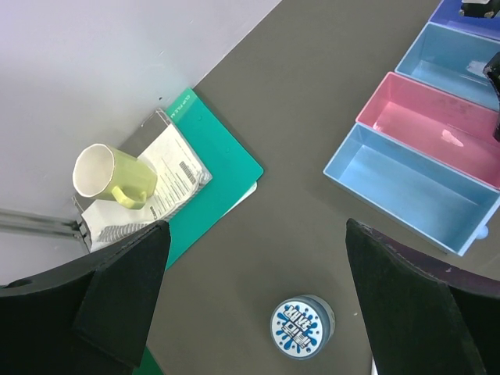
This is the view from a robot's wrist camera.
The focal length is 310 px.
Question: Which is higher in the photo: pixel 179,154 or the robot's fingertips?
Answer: Pixel 179,154

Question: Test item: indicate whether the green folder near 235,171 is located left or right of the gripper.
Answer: Left

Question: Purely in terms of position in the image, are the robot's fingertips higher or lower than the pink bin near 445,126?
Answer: Lower

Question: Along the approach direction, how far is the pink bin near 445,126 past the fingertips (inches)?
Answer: ~9.2 in

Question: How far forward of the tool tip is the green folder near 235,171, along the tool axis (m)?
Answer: ~0.257 m

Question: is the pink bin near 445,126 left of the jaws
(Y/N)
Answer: N

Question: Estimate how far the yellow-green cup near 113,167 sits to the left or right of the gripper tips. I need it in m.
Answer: Left: 0.206 m

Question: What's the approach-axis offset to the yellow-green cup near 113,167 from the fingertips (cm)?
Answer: ~22.3 cm

